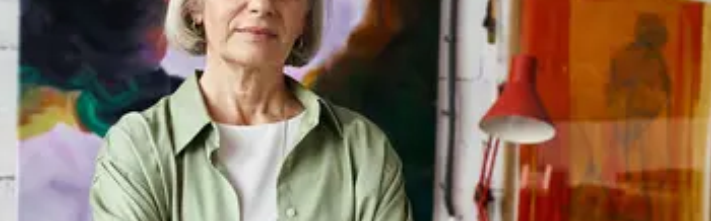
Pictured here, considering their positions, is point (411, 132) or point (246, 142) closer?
point (246, 142)

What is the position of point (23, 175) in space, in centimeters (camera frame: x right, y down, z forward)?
(-55, 11, 148)

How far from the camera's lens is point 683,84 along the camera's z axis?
1.86 metres

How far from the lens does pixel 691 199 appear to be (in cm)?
189

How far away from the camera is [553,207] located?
1783 millimetres

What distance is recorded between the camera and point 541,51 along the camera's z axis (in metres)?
1.75

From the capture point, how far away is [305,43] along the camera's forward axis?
1042mm

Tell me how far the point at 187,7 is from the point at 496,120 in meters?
0.69

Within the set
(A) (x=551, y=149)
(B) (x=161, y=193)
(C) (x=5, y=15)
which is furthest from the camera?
(A) (x=551, y=149)

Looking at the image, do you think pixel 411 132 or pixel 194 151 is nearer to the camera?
pixel 194 151

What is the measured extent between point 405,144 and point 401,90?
11cm

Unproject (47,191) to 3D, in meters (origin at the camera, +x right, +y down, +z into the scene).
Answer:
(-0.52, 0.14, 1.50)

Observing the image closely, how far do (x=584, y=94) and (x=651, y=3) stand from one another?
0.25 m

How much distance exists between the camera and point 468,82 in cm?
172

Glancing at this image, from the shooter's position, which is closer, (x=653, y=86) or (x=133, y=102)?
(x=133, y=102)

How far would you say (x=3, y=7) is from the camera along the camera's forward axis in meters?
1.47

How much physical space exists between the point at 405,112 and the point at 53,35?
2.10ft

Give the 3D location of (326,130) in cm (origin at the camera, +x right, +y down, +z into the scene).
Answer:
(-3, 2, 101)

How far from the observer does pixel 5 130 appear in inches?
58.5

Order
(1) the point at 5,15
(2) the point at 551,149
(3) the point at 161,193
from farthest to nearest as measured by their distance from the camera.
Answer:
(2) the point at 551,149
(1) the point at 5,15
(3) the point at 161,193

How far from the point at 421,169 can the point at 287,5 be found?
0.80 metres

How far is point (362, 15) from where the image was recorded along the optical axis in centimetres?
163

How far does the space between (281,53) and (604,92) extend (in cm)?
104
